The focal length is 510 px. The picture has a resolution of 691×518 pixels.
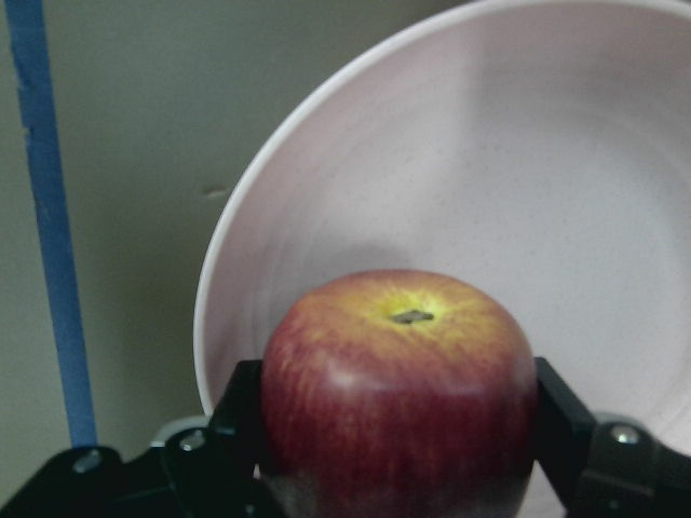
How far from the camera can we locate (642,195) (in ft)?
0.505

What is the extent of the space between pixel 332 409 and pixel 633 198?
0.371 ft

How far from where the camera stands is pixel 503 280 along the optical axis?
0.164m

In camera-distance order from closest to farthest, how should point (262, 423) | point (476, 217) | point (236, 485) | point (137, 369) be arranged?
point (236, 485) → point (262, 423) → point (476, 217) → point (137, 369)

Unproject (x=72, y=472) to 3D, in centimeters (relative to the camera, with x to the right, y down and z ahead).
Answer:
(-5.2, 4.0, 9.3)

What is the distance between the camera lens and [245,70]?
0.469 ft

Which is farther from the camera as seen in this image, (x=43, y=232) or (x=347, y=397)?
(x=43, y=232)

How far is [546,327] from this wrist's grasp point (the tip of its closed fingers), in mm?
57

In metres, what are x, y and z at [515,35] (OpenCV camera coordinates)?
(0.039, -0.054, 0.123)

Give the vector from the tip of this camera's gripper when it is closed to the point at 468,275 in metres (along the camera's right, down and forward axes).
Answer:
(0.025, -0.033, 0.004)

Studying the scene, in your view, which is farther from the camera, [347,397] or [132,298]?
[132,298]

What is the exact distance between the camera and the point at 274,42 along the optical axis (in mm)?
141

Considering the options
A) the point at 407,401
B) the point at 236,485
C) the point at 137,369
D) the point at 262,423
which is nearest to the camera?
the point at 236,485

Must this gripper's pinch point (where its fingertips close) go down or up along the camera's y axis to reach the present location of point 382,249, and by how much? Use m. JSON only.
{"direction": "up", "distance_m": 0.041}

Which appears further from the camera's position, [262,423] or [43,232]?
[43,232]

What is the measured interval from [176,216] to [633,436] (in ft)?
0.441

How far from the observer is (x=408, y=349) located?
0.115 metres

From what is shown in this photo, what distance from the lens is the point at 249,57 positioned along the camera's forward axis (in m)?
0.142

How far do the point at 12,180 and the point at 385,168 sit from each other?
0.369ft

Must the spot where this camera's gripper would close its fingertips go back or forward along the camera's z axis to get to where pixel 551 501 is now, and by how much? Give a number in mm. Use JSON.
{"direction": "forward", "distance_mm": 33}

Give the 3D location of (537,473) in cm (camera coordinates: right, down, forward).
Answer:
(7.0, 8.3, 19.2)

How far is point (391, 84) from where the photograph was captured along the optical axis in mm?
126

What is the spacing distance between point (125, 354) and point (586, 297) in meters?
0.158

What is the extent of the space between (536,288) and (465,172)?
0.047 meters

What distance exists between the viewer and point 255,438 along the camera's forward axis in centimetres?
13.1

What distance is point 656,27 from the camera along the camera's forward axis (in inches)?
4.71

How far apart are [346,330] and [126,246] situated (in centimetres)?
8.4
